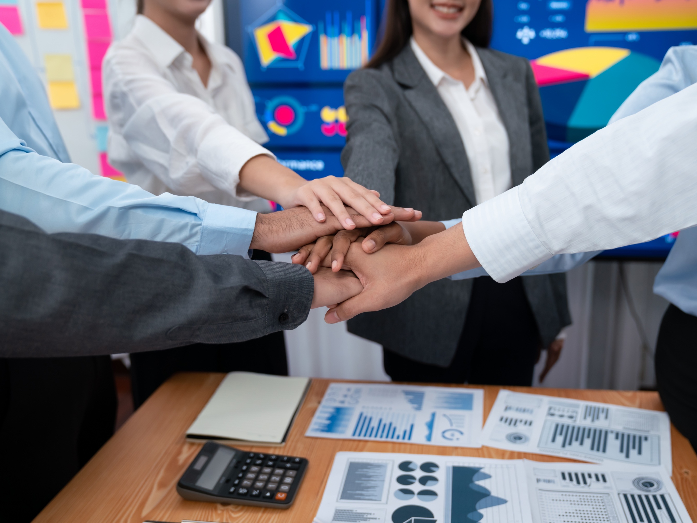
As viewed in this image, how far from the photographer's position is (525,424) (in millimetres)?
1095

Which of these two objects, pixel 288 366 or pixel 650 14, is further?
pixel 288 366

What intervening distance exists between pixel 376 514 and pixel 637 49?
201 cm

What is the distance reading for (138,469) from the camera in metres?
1.02

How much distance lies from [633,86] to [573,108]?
0.23 meters

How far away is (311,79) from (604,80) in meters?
1.19

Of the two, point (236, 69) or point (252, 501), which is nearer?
point (252, 501)

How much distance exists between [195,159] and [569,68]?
1557mm

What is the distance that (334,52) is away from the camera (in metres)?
2.31

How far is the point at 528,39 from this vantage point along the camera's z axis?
2.13m

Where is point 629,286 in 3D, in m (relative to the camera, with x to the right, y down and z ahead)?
(1.28, 0.12, 2.44)

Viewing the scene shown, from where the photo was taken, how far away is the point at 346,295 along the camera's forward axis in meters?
1.04

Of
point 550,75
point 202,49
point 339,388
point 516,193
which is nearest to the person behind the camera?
point 516,193

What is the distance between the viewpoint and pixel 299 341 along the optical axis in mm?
2745

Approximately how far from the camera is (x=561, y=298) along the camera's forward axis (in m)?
1.64

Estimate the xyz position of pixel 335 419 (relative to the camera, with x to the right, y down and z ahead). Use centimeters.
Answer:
(-3, 33, 115)

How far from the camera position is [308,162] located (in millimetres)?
2438

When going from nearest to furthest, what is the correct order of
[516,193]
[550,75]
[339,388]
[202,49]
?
1. [516,193]
2. [339,388]
3. [202,49]
4. [550,75]

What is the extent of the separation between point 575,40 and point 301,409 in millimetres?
1786

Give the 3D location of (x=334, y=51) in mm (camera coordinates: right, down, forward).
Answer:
(-59, -891, 2308)

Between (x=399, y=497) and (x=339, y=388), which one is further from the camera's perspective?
(x=339, y=388)

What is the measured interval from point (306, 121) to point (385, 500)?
1.82 meters

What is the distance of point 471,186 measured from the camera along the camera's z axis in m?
1.43
